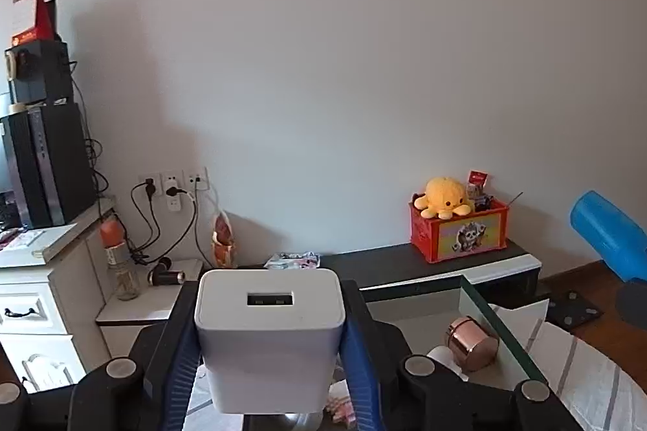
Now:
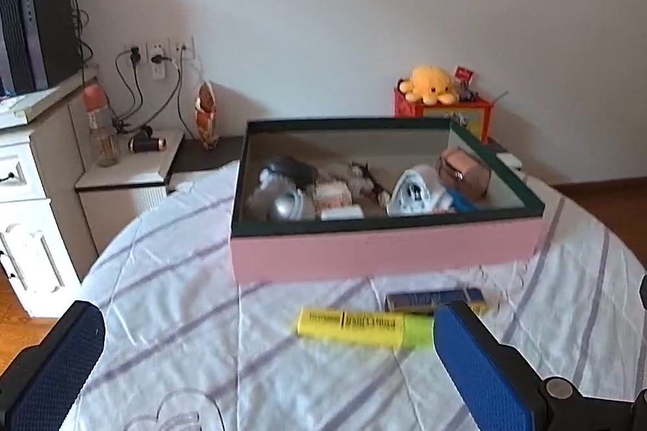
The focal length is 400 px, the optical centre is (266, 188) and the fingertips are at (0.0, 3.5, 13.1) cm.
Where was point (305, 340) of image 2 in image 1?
out of view
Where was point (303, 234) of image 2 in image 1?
out of view
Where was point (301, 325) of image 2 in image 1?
out of view
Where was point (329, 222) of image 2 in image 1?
out of view
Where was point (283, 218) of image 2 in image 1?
[290, 424]
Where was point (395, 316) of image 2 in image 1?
out of view
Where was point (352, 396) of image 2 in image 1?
out of view
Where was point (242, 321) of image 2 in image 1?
out of view
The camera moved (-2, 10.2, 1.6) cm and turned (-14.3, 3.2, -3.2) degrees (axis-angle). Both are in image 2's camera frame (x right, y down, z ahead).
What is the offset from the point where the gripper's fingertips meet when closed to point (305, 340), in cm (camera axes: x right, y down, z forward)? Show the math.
Match in image 1: out of view, so can't triangulate
Depth by eye: about 26.6 cm
Right of the camera: about 2.8 cm
Down from the camera: about 10.7 cm
From the fingertips = (right, down, depth) - fingertips = (2.8, 10.7, 26.6) - (0.0, 3.5, 13.1) = (2.8, 7.2, 13.5) cm
Between the fingers? no
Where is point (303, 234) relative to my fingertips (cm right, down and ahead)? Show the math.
Match in image 1: out of view, so can't triangulate
Depth by eye: about 30.4 cm
Right of the camera = (x - centre x) * depth / focal length = (303 - 266) * 30.4 / 400 = 2.8 cm
Down from the camera = (y - centre y) * depth / focal length = (234 - 188) * 30.4 / 400 = 3.5 cm
From the fingertips = (right, down, depth) - fingertips = (2.8, 3.5, 30.4) - (0.0, 3.5, 13.1) = (2.8, 0.0, 17.3) cm
Between the fingers? no
